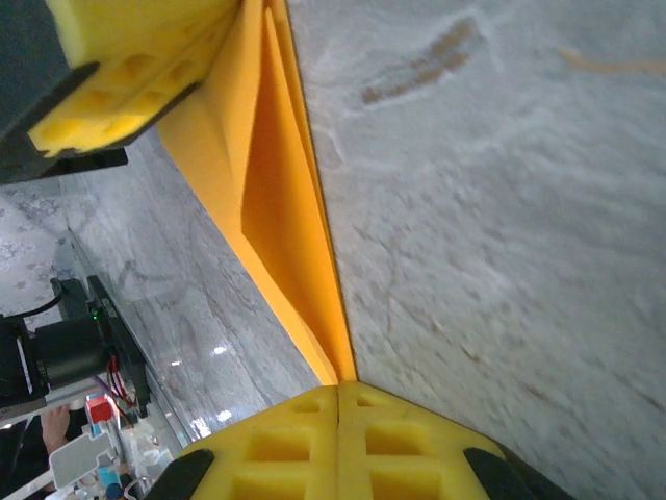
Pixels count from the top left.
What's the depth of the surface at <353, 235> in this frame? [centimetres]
The surface at <353, 235> sits about 8.4 cm away.
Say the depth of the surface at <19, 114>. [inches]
It's about 3.2 in away.
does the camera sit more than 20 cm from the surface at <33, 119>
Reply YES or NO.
NO.
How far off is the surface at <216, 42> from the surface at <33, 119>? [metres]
About 0.045 m, straight-line.
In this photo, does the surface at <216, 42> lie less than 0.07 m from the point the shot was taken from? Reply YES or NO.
NO.
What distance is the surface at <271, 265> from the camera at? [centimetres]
I'd say 10.4 cm.
